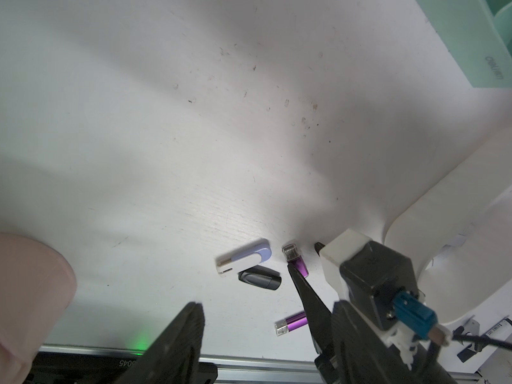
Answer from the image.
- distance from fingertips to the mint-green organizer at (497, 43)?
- Estimated at 25.8 cm.
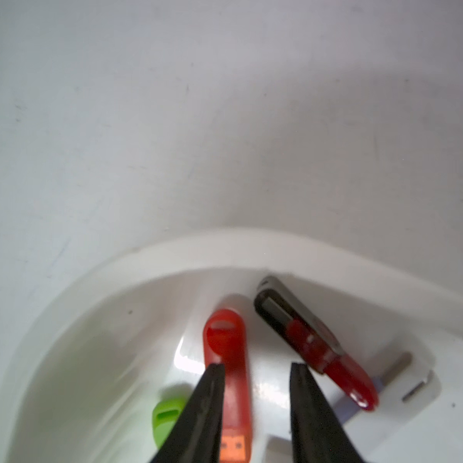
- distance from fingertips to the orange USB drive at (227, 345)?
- Estimated at 1.5 cm.
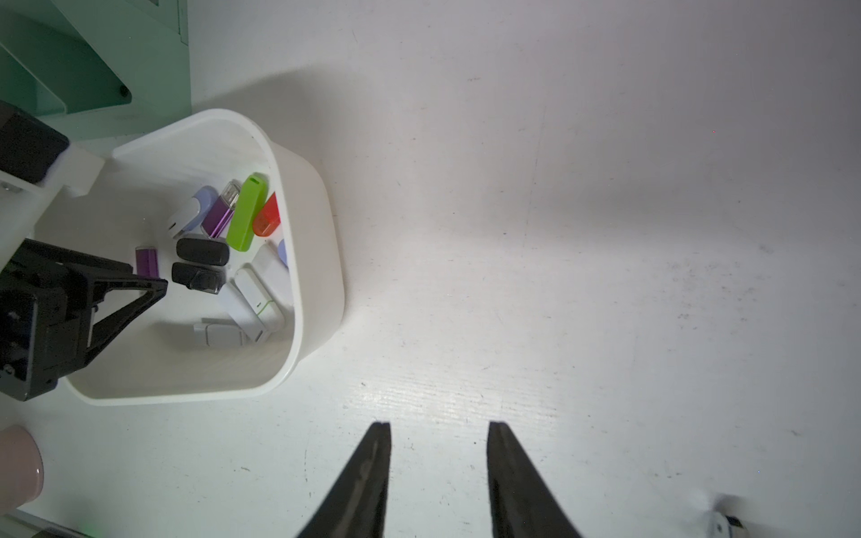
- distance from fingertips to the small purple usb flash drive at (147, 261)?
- Estimated at 32.0 cm.
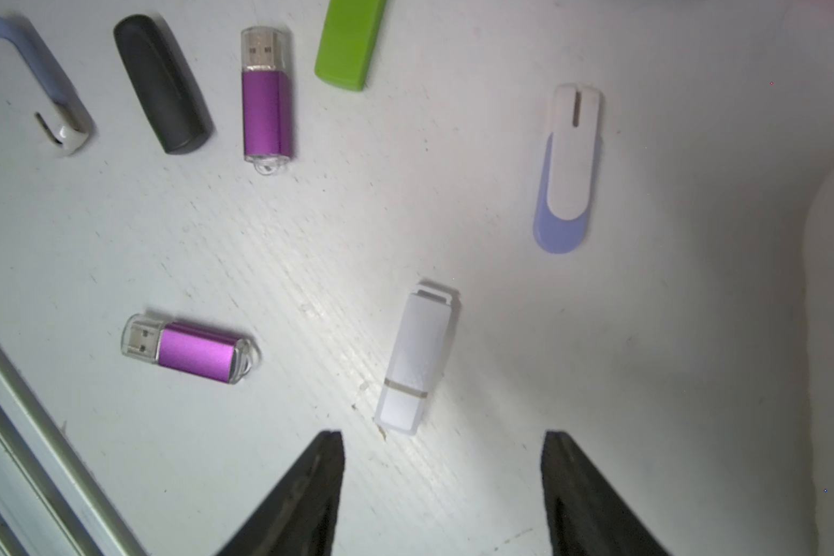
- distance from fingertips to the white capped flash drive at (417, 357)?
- Estimated at 5.1 cm.
